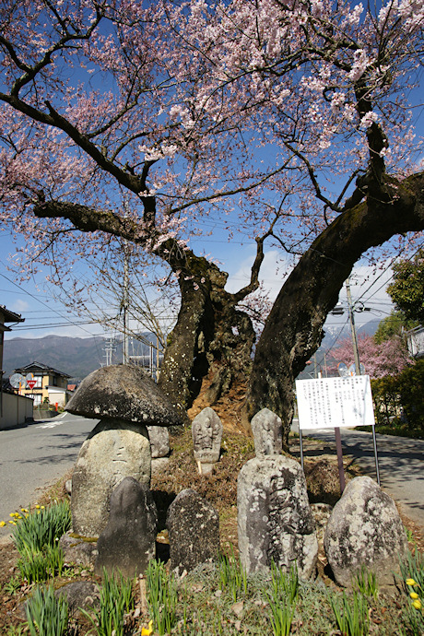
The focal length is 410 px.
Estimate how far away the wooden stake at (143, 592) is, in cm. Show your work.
Edges: (141, 574), (144, 615)
True span: about 32.4 cm
Span in the image = sqrt((144 - 141)^2 + (615 - 574)^2) = 41 px
Distance = focal length * true span / span in the image = 410 * 32.4 / 41 = 324.0 cm
